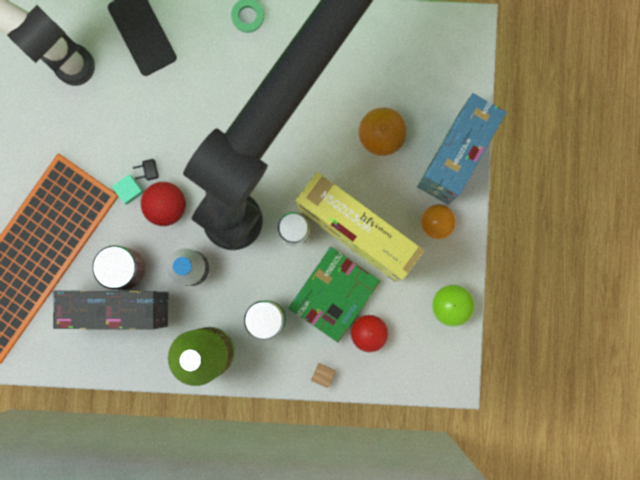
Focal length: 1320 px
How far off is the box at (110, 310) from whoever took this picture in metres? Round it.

It's about 2.1m away.

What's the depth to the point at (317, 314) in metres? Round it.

About 2.3m.

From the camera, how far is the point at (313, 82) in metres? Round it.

Looks like 1.8m.

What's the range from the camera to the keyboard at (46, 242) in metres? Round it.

Depth: 2.3m.

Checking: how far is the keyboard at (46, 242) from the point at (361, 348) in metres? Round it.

~0.6m

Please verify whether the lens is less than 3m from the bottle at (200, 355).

Yes

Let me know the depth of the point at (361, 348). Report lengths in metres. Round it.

The point at (361, 348) sits about 2.3m away.

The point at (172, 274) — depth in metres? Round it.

It's roughly 2.2m from the lens.

